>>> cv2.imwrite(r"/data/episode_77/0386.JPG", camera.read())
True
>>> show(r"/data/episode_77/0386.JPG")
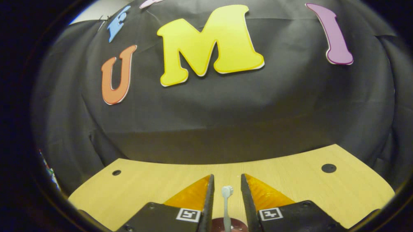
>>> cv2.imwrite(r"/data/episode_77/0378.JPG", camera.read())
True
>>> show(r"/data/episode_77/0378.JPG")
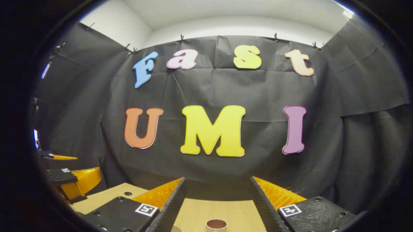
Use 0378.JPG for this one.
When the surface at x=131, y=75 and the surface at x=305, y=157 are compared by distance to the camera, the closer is the surface at x=305, y=157.
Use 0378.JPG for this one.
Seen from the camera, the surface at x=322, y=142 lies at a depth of 52.9 cm.
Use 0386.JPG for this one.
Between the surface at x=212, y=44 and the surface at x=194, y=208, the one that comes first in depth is the surface at x=194, y=208.
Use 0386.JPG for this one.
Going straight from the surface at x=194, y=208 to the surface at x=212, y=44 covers 44.1 cm.
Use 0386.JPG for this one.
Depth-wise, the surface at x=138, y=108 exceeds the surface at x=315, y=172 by 23.0 cm.
